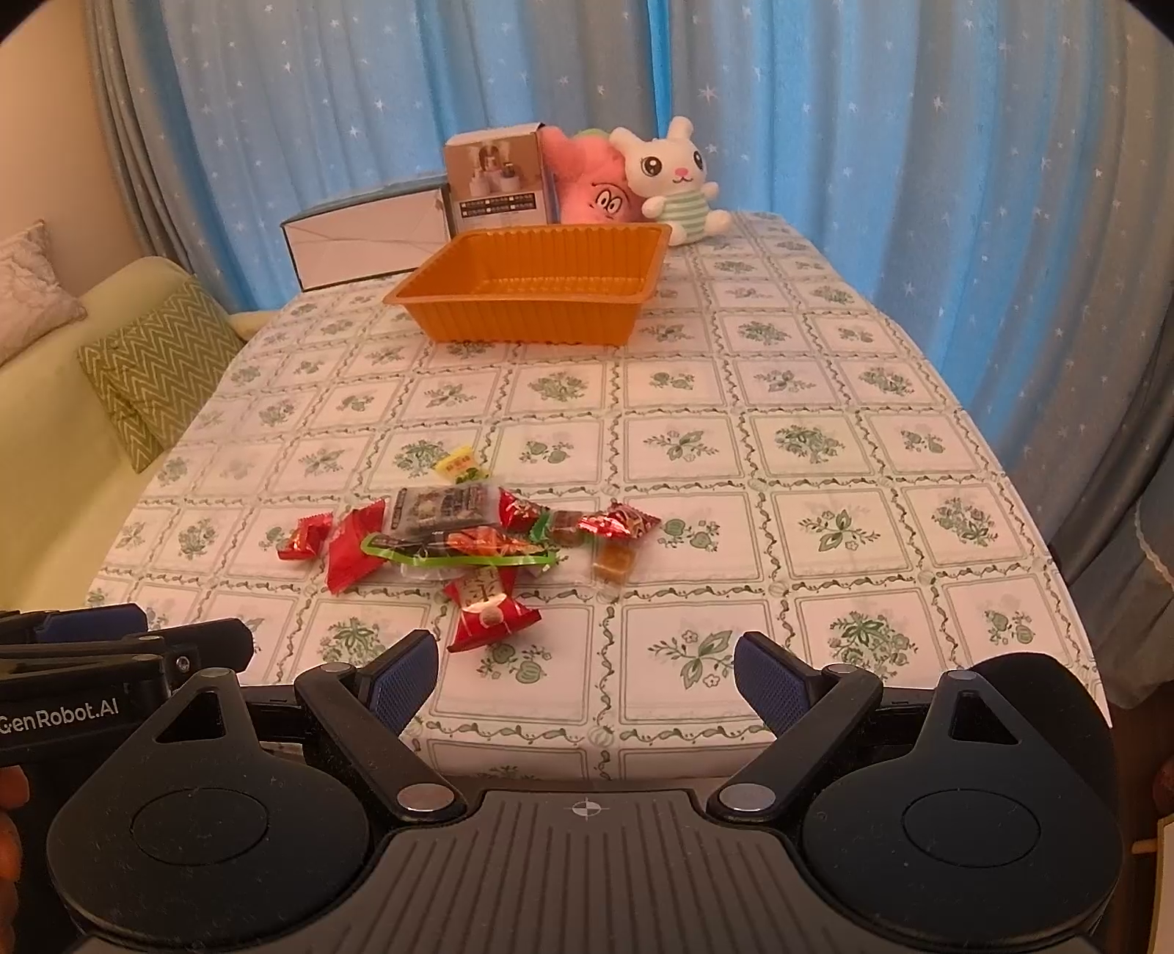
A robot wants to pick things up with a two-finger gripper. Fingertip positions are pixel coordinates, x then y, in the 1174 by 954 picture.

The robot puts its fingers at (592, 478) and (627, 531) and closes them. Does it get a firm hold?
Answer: No

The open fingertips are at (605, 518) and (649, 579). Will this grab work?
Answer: Yes

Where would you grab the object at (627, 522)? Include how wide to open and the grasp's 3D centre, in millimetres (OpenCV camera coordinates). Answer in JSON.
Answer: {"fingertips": [[572, 531], [652, 557]], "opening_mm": 55, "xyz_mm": [16, 23, 339]}

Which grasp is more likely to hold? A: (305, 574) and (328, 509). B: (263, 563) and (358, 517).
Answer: A

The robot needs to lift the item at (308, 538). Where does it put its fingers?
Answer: [[285, 586], [333, 500]]

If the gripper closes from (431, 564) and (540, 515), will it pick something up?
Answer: No

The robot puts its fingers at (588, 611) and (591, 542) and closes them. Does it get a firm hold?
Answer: No

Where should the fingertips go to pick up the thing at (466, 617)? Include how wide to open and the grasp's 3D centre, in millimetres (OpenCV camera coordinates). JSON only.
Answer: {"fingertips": [[450, 609], [566, 556]], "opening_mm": 77, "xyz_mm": [-46, 45, 322]}

